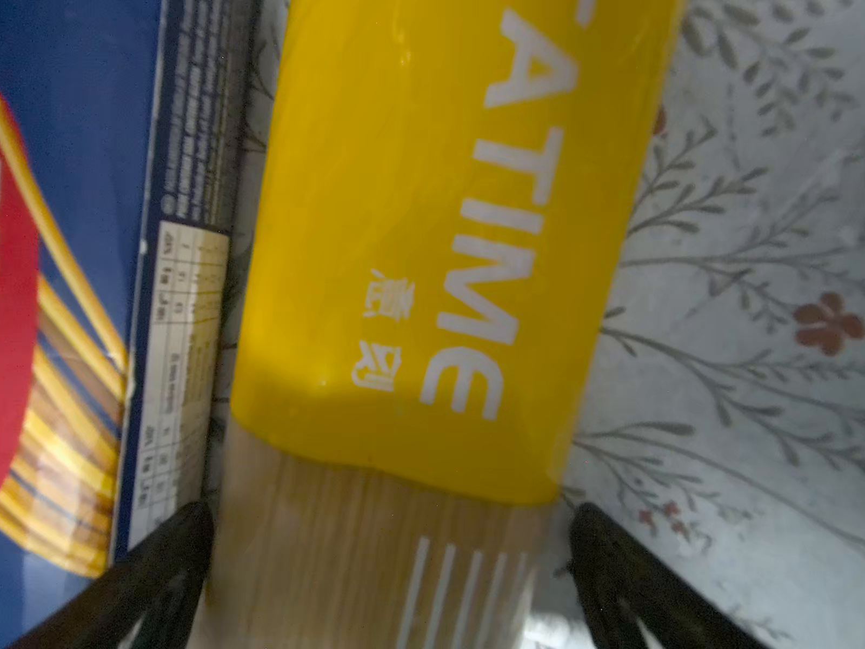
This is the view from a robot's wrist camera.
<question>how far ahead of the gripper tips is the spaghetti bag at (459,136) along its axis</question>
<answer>Roughly 1.3 centimetres.</answer>
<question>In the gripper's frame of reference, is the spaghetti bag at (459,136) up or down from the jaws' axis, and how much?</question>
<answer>8.5 centimetres up.</answer>
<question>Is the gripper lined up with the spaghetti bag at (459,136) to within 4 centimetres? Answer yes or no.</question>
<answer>No.</answer>
